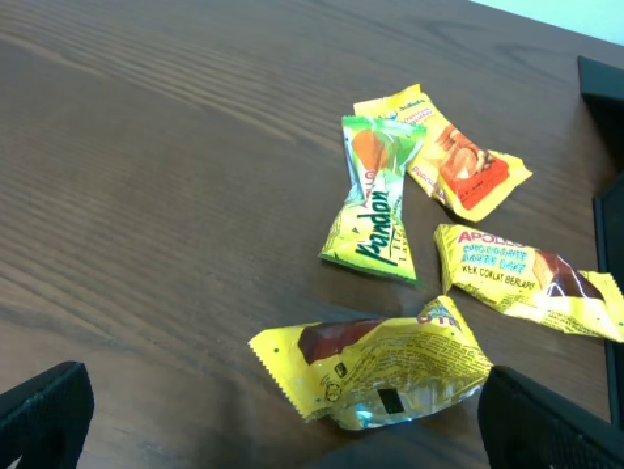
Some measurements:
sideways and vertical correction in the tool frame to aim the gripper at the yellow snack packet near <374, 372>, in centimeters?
You'd move 4.0 cm to the right and 6.0 cm down.
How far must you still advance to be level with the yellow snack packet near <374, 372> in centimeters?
6.7 cm from the fingertips.
